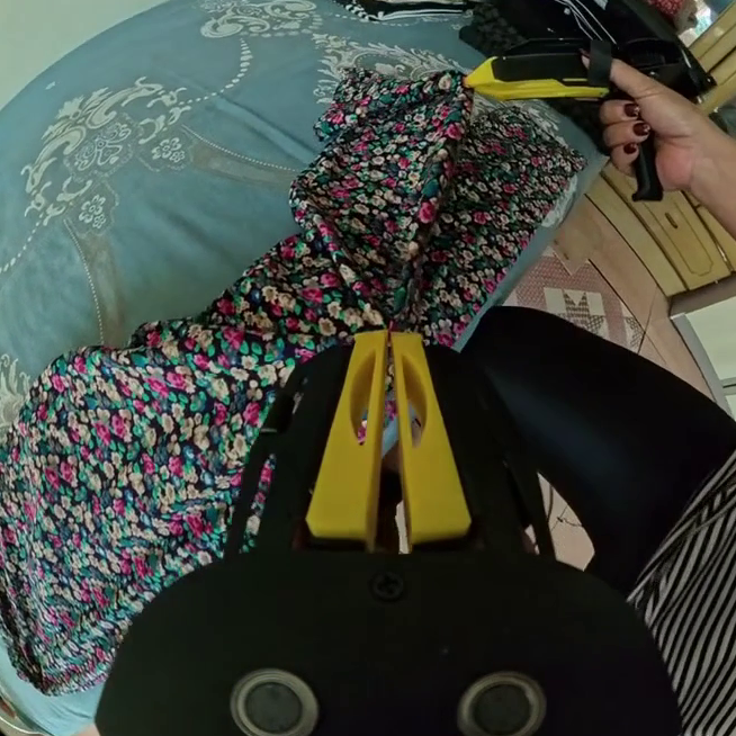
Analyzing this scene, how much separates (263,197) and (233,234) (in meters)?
0.061

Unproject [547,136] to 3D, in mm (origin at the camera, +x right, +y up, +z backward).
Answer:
(325, 421, -423)

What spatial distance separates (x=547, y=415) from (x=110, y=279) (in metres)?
0.526

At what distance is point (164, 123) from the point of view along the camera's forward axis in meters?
0.335

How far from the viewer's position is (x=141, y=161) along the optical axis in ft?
1.056

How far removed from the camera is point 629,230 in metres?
1.200

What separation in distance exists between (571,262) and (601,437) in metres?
1.251

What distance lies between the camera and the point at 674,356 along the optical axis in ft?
4.164

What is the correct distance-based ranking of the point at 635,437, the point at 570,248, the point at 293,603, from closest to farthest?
1. the point at 293,603
2. the point at 635,437
3. the point at 570,248

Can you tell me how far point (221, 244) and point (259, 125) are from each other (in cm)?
20.3

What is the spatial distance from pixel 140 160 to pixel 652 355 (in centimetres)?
201.3

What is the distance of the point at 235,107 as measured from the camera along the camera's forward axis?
353 millimetres

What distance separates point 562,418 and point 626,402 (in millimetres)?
72

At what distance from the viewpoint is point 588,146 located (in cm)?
45.6

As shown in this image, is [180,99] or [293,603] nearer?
[293,603]

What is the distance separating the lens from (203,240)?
1.055 feet

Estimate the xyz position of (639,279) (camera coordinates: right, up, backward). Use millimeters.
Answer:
(1470, 459, -1277)

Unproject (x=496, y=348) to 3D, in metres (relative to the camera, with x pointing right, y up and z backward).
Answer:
(0.149, 0.022, -0.346)

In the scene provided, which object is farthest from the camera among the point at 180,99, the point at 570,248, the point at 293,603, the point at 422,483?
the point at 570,248

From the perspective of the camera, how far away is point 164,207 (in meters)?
0.319

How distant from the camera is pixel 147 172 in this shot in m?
0.321

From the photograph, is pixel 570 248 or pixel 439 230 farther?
pixel 570 248

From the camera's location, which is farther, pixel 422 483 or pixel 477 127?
pixel 477 127
